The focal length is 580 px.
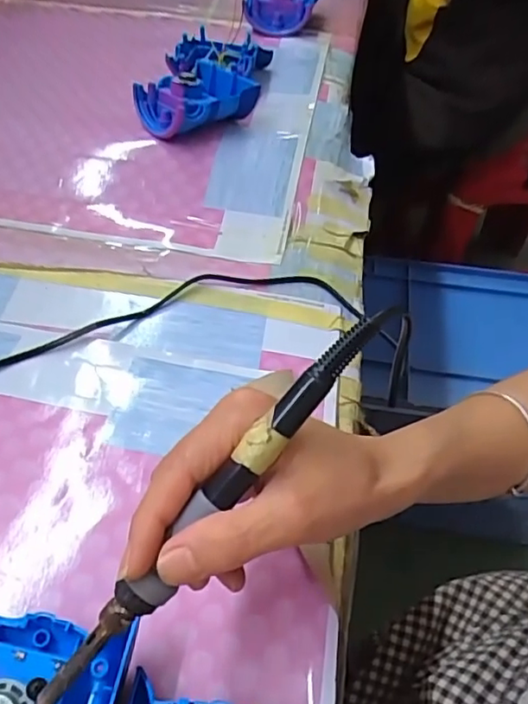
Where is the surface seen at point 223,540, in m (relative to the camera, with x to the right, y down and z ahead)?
(-0.015, 0.069, 0.211)

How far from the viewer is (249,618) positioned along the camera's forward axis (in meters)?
0.295

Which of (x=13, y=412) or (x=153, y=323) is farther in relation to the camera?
(x=153, y=323)

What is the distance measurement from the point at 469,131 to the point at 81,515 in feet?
2.926

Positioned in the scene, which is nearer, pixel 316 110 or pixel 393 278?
pixel 316 110

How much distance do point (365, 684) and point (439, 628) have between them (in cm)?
7.7

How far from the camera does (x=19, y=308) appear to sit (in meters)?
0.424

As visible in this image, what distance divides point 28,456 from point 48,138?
312 mm

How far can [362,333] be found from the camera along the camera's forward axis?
22.8cm

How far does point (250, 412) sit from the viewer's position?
0.793 feet

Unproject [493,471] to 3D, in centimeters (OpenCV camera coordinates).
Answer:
(12.0, 6.3, 30.5)

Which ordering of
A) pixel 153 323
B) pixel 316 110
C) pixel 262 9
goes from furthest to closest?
pixel 262 9, pixel 316 110, pixel 153 323

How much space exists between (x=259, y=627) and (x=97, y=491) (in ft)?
0.394

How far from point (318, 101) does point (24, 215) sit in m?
0.311

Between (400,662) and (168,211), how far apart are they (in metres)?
0.409

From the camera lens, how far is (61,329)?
1.350ft

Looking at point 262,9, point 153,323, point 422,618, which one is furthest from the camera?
point 262,9

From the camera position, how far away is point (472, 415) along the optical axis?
31.8 centimetres

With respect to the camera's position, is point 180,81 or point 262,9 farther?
point 262,9

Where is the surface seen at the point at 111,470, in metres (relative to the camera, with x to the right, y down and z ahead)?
(-0.092, 0.071, 0.346)

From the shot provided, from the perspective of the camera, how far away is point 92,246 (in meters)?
0.472

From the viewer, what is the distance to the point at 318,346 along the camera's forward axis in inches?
16.35

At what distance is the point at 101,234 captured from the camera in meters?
0.480
